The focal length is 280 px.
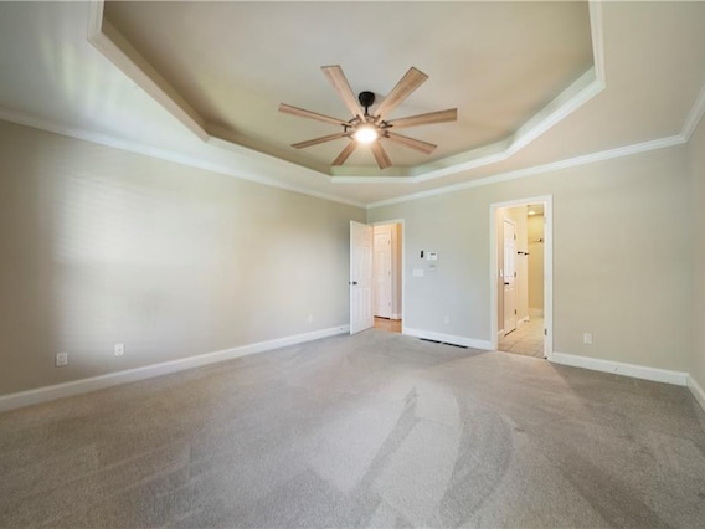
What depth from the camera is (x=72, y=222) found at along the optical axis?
2.70 meters

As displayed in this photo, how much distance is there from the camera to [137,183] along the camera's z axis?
10.0ft

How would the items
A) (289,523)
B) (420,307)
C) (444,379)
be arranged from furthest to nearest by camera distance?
(420,307), (444,379), (289,523)

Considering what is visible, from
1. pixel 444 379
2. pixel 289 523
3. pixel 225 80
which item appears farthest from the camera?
pixel 444 379

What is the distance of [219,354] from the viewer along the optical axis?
3.64m

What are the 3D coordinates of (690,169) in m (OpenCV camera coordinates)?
(3.34, -0.93, 2.76)

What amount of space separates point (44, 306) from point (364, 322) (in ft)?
14.0

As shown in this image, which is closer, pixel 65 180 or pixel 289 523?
pixel 289 523

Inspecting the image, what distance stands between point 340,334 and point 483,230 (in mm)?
2942

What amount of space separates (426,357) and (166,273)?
341cm

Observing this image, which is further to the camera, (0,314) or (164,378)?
(164,378)

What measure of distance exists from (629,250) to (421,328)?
2890 mm

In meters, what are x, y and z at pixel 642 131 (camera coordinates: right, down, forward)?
(2.86, -1.31, 2.76)

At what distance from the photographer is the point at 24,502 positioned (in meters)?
1.48

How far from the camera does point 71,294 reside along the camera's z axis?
2.70 meters

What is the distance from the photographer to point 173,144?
303 cm

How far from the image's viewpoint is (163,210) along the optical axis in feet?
10.6

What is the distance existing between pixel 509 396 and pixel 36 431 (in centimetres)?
387

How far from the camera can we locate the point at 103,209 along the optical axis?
112 inches

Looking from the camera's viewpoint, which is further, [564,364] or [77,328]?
[564,364]

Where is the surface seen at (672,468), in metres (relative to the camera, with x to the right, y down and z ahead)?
(1.92, 1.22, 1.67)

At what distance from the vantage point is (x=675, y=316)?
291 cm

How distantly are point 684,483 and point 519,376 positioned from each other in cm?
156
